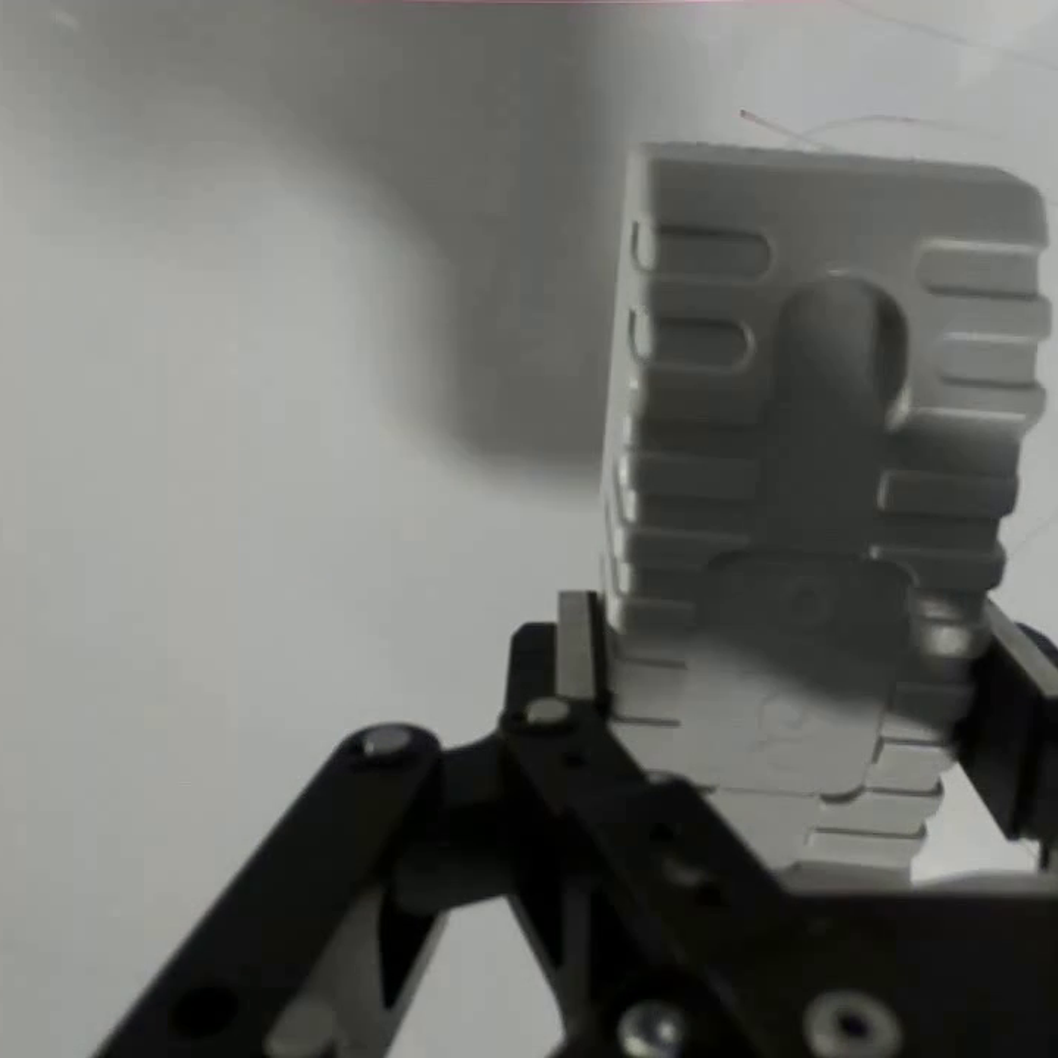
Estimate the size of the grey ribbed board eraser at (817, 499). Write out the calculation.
Physical size ≈ 10.1 cm
Edges: (789, 868), (844, 156)
Apparent size = √((844 − 789)² + (868 − 156)²) = 714 px
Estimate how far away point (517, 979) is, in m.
0.373
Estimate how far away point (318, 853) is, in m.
0.103
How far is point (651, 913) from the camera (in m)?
0.086
